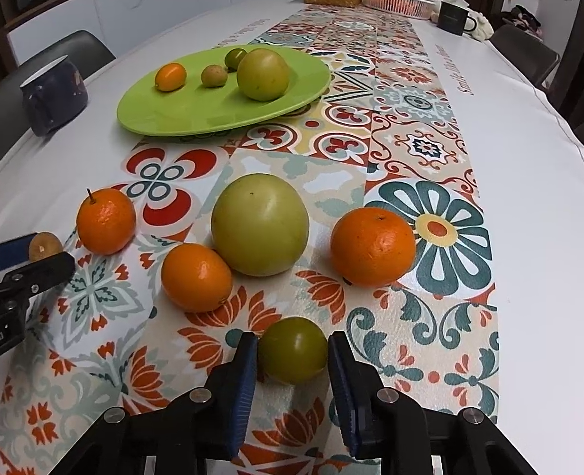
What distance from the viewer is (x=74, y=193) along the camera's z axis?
0.196m

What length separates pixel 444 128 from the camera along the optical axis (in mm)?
243

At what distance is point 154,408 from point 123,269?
0.084 meters

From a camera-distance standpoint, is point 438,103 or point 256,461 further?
point 438,103

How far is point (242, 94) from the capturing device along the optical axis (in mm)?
260

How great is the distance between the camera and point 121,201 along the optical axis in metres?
0.149

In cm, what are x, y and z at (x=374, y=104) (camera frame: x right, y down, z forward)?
(8.1, -13.4, 26.2)

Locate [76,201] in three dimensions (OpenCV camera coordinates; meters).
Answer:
(-0.175, -0.033, 0.190)

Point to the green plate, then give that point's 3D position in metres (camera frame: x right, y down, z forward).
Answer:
(204, 116), at (-0.078, -0.109, 0.237)

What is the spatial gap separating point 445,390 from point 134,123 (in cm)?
29.3

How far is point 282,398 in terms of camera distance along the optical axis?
0.114 m

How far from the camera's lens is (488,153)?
0.226 m

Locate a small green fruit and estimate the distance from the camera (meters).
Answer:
(292,358), 0.107 meters

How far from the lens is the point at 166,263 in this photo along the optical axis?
127 millimetres

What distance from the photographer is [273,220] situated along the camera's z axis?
0.125 m

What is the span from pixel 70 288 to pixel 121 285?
0.042 m

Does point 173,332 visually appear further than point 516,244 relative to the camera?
No

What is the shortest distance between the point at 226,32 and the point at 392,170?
0.476m

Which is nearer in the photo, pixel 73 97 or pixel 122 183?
pixel 122 183
